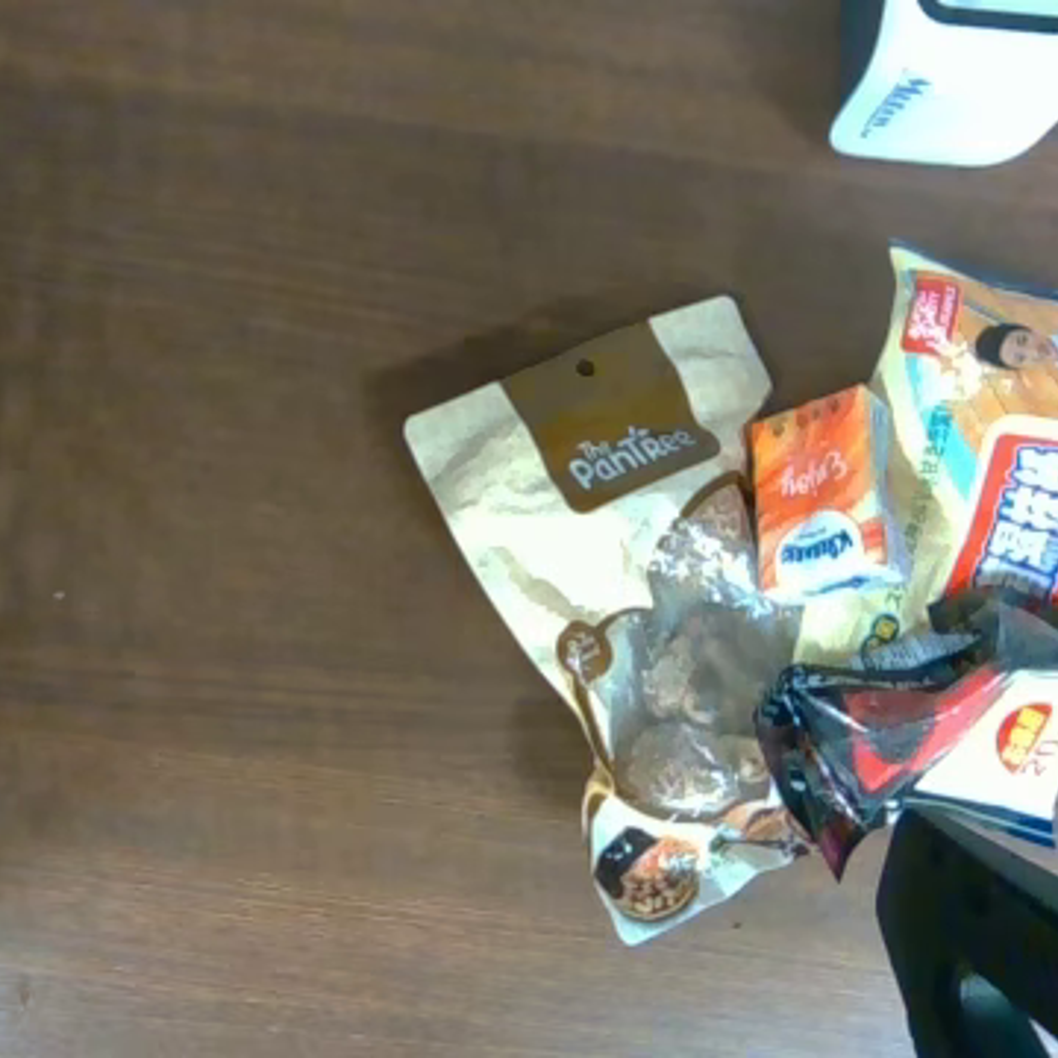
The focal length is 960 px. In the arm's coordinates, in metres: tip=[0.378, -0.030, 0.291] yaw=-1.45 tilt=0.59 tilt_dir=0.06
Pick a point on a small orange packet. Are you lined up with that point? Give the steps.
Small orange packet: at (821, 504)
Spot straight below the gripper: (386, 706)
Error right in the picture ≈ 0.161 m
Error up in the picture ≈ 0.078 m
Picture right, in the arm's axes = (cos(yaw), sin(yaw)) = (cos(-1.45), sin(-1.45)) = (0.121, -0.993)
Picture up, in the arm's axes = (-sin(yaw), cos(yaw)) = (0.993, 0.121)
Move = error right × picture right + error up × picture up = 0.161 × (0.121, -0.993) + 0.078 × (0.993, 0.121) = (0.097, -0.150) m
Goal = tip + move = (0.378, -0.030) + (0.097, -0.150) = (0.475, -0.180) m
Length of the move = √(0.097² + (-0.150)²) = 0.179 m
Lined up (within 0.02 m)? 0.179 ≥ 0.02, so no
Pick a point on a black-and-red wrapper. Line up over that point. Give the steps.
Black-and-red wrapper: at (889, 733)
Spot straight below the gripper: (386, 706)
Error right in the picture ≈ 0.181 m
Error up in the picture ≈ -0.006 m
Picture right, in the arm's axes = (cos(yaw), sin(yaw)) = (cos(-1.45), sin(-1.45)) = (0.121, -0.993)
Picture up, in the arm's axes = (-sin(yaw), cos(yaw)) = (0.993, 0.121)
Move = error right × picture right + error up × picture up = 0.181 × (0.121, -0.993) + (-0.006) × (0.993, 0.121) = (0.016, -0.180) m
Goal = tip + move = (0.378, -0.030) + (0.016, -0.180) = (0.394, -0.210) m
Length of the move = √(0.016² + (-0.180)²) = 0.181 m
Lined up before moving (within 0.02 m)? 0.181 ≥ 0.02, so no
